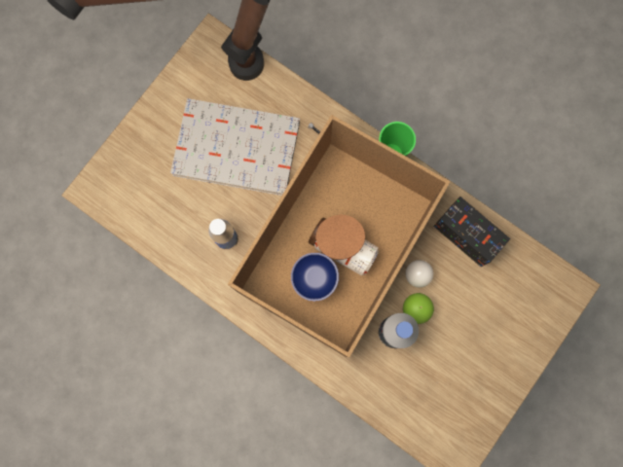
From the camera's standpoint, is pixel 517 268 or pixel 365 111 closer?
pixel 517 268

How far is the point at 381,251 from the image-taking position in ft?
4.84

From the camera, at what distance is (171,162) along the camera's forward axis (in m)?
1.51

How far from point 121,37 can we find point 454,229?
4.884 ft

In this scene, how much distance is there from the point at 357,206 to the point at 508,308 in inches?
14.88

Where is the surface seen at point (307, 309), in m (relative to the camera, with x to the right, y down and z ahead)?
(-0.009, 0.158, 1.454)

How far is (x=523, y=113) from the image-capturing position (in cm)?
232.2

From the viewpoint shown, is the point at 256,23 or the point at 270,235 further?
the point at 270,235

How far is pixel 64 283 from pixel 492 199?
1394mm

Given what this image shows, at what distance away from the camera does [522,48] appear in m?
2.36

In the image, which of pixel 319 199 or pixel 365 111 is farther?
pixel 365 111

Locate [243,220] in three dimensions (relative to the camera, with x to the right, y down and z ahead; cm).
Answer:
(-14.3, -2.8, 148.9)

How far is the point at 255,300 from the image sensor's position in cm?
129.1

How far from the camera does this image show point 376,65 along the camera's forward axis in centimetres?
235.0

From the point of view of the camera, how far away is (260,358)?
219.2 centimetres

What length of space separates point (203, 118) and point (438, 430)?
0.81 m

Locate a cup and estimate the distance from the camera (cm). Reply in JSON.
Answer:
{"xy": [398, 137], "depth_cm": 147.1}

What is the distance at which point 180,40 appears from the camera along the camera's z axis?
2.37m
